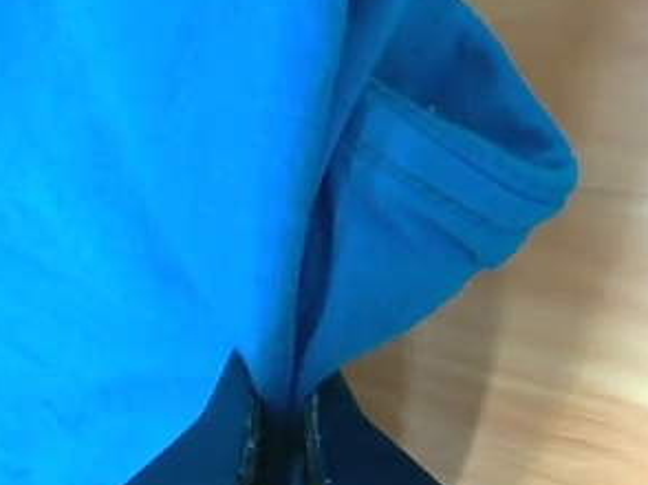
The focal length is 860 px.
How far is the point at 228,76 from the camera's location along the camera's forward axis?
5.37 inches

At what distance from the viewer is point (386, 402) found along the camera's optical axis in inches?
7.64

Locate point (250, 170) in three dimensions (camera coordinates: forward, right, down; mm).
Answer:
(136, -12, -11)

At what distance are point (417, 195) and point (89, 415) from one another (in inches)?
3.93

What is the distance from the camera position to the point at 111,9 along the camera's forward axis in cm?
14.9

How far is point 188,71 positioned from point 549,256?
8.0cm

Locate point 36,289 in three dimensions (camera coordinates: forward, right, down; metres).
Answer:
(0.185, -0.063, 0.010)

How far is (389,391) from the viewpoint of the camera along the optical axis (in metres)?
0.19

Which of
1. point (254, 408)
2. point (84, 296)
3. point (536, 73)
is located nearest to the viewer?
point (254, 408)

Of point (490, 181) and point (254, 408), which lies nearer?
point (254, 408)

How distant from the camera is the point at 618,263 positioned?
16.9cm

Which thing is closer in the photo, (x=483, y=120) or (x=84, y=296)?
(x=483, y=120)

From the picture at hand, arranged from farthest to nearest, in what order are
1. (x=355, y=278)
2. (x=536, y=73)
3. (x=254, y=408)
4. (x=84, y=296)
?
(x=84, y=296), (x=536, y=73), (x=355, y=278), (x=254, y=408)

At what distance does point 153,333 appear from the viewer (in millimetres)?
179

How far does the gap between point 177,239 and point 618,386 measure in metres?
0.10

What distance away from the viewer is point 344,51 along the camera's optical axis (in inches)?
4.97

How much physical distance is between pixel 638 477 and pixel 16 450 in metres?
0.14

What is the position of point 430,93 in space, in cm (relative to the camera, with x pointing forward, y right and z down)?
(14.4, 1.8, -2.5)

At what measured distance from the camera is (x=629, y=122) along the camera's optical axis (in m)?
0.16

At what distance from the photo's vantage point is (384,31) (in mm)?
127

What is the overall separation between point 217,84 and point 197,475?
7.1cm

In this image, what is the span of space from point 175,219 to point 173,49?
0.03m
